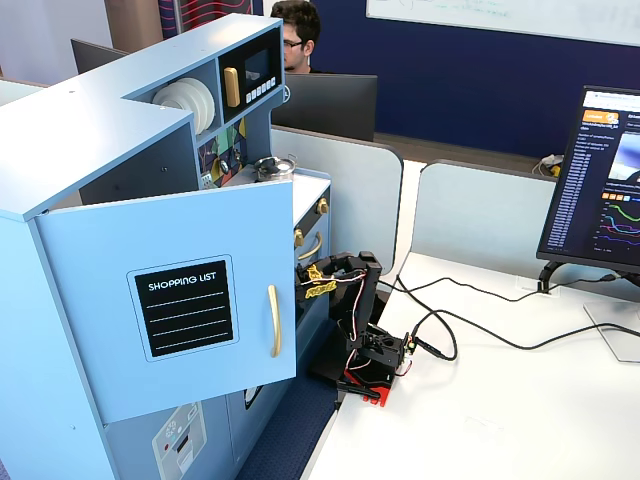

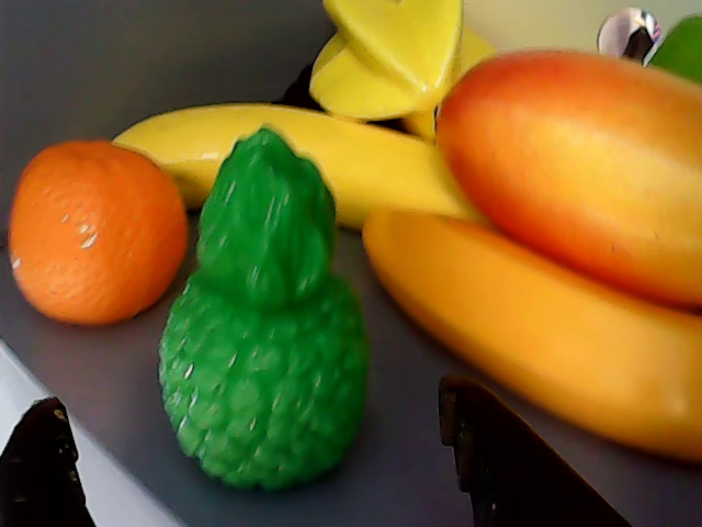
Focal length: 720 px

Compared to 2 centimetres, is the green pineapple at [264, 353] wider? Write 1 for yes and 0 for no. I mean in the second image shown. 1
